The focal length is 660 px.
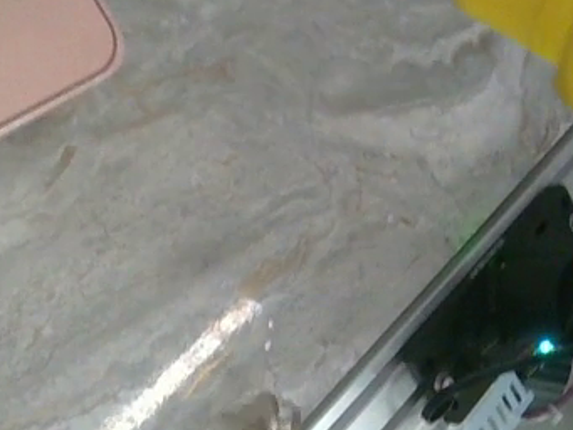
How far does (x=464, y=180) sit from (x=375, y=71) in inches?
4.05

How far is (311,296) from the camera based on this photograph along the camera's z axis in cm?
39.0

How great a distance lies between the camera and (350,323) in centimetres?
40.4

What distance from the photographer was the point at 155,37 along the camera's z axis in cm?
34.7

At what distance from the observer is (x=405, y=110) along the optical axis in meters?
0.437

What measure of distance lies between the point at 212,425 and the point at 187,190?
0.127 m

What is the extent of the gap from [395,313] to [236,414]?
0.126 metres

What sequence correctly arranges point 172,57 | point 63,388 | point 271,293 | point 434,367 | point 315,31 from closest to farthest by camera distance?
point 63,388 → point 172,57 → point 271,293 → point 315,31 → point 434,367

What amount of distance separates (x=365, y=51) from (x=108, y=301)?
22.3 centimetres

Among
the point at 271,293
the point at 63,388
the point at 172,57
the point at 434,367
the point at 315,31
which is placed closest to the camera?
the point at 63,388

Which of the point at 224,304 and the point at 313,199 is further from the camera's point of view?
the point at 313,199

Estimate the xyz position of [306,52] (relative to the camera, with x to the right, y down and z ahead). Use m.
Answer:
(0.012, -0.096, 0.398)

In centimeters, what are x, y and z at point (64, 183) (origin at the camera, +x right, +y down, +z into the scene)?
(-10.7, -1.5, 31.8)

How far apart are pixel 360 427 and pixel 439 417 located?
0.211ft

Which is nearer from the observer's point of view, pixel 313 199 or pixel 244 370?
pixel 244 370

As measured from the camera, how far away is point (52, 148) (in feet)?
1.036

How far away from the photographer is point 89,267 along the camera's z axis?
322 millimetres

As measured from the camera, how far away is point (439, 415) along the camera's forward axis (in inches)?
16.99

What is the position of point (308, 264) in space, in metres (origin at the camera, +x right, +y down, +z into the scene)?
(0.013, 0.029, 0.390)

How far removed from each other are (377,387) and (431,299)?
7.0cm

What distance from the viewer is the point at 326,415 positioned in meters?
0.390

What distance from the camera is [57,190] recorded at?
31.6 centimetres
